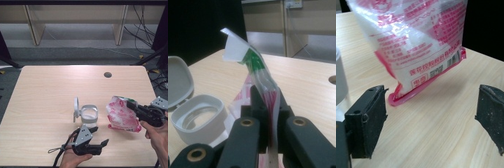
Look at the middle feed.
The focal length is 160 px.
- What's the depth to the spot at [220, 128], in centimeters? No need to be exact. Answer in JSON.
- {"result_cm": 24}
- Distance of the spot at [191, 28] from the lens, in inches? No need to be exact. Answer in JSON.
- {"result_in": 42}
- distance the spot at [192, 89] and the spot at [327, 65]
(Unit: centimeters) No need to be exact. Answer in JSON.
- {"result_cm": 40}
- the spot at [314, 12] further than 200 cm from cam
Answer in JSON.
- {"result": false}
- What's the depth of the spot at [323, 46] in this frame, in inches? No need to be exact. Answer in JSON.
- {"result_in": 88}
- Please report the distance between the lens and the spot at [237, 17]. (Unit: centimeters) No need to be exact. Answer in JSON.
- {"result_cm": 142}
